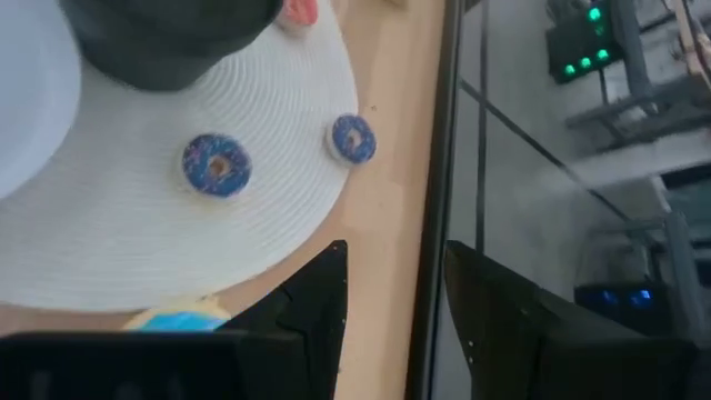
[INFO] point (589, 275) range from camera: 2973 millimetres
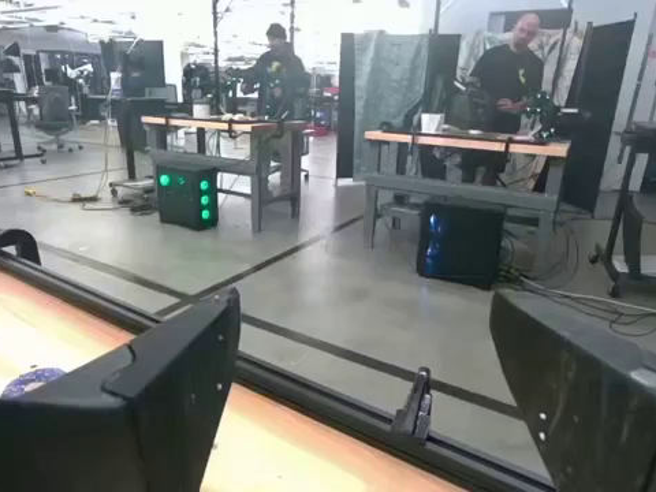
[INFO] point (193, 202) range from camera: 4064 millimetres
